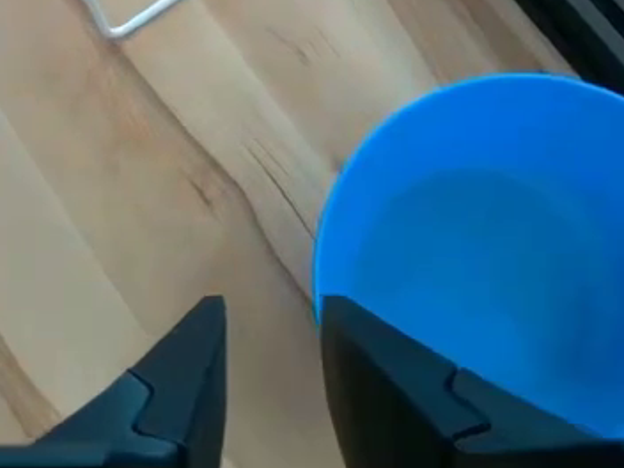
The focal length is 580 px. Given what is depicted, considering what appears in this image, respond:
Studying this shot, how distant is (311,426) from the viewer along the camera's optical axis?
0.661 ft

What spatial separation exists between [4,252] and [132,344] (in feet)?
0.194

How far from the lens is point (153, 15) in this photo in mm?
218

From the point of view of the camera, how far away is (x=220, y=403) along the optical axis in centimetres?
8.8

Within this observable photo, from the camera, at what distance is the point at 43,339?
197 millimetres

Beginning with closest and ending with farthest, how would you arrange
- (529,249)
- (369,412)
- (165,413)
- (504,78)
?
(165,413)
(369,412)
(504,78)
(529,249)

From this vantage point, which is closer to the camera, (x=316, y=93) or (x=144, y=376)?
(x=144, y=376)

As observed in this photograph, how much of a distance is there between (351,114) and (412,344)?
0.147 metres

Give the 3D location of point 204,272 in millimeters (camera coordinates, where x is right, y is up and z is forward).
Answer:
(-39, -14, 206)

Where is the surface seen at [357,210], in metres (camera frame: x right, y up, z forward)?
(0.014, 0.008, 0.192)

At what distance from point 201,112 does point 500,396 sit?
0.170 metres

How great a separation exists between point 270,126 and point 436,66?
67 millimetres

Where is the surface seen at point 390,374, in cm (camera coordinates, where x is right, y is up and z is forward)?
(1.0, -1.8, 7.6)

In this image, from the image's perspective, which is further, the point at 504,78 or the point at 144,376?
the point at 504,78

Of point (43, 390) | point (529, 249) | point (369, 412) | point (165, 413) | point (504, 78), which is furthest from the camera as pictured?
point (529, 249)

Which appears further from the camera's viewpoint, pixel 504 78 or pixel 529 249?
pixel 529 249

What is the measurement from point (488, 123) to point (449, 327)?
0.233 ft

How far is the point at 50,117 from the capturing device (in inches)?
8.25

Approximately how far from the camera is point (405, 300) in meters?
0.210

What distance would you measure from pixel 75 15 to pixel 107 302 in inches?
4.49

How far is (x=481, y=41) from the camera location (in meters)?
0.228

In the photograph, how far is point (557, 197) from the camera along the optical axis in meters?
0.203

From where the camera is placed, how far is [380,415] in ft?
0.260
